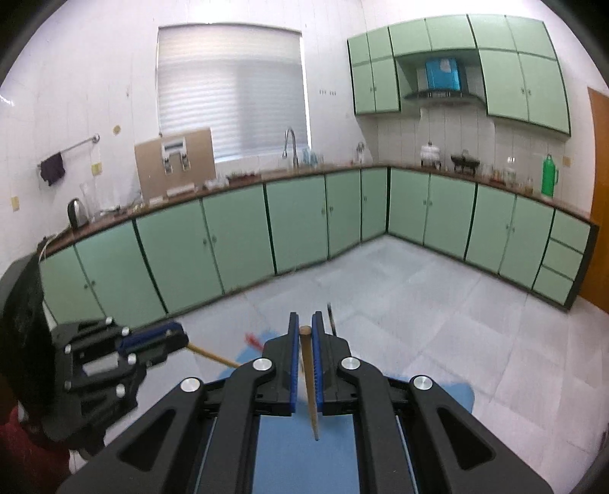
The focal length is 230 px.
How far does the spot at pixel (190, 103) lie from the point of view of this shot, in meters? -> 1.415 meters
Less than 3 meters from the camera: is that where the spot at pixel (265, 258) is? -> yes
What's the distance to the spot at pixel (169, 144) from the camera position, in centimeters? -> 121.3 centimeters
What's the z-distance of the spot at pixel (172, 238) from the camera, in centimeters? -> 126.1 centimeters
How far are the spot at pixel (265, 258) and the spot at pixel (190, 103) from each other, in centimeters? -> 142.8 centimeters
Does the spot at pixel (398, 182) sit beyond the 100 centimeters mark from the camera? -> yes
